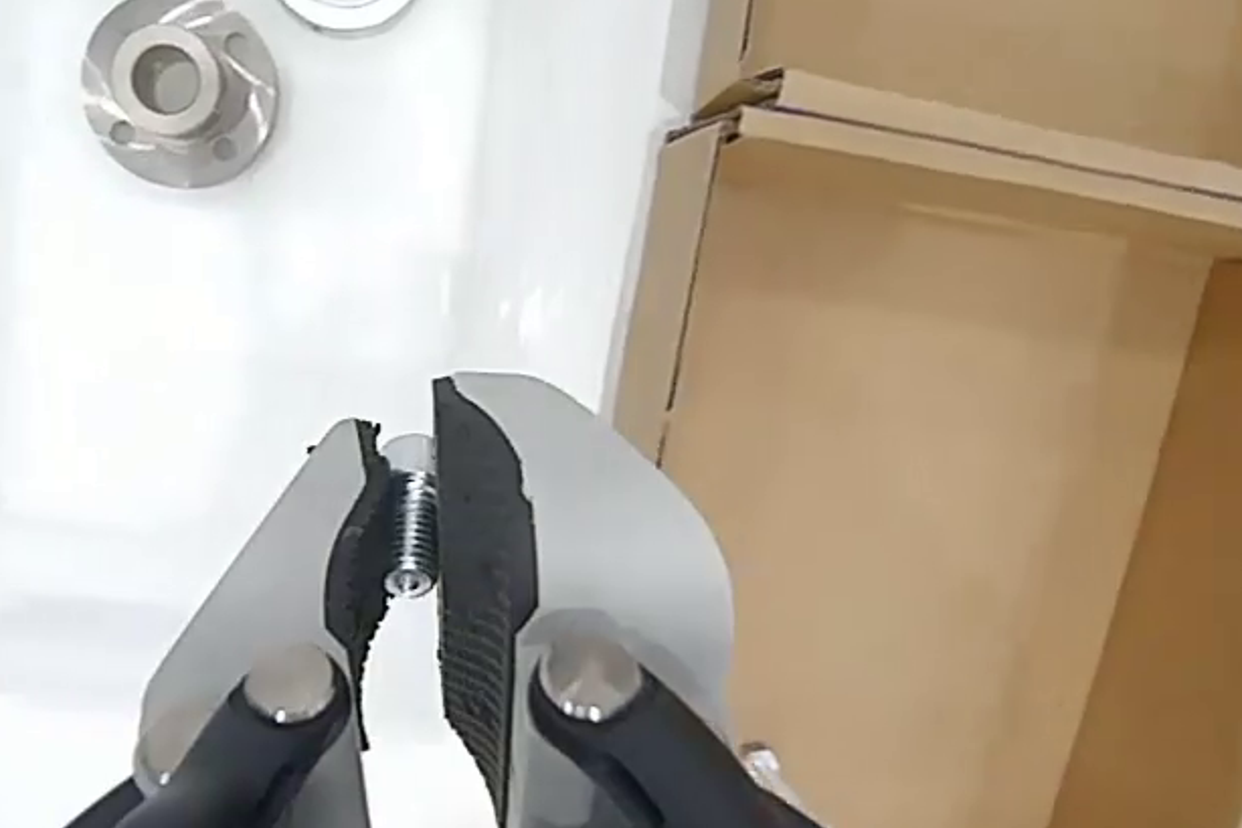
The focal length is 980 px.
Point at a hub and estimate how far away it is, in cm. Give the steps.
Pixel: (187, 84)
Edge pixels: (106, 15), (253, 162)
Span in the image = √((253 - 106)² + (162 - 15)²) = 208 px
True span ≈ 5.8 cm
Depth = focal length × true span / span in the image = 980 × 5.8 / 208 = 27.3 cm
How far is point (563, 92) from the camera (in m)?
0.299
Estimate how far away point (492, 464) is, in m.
0.114
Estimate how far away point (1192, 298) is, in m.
0.331
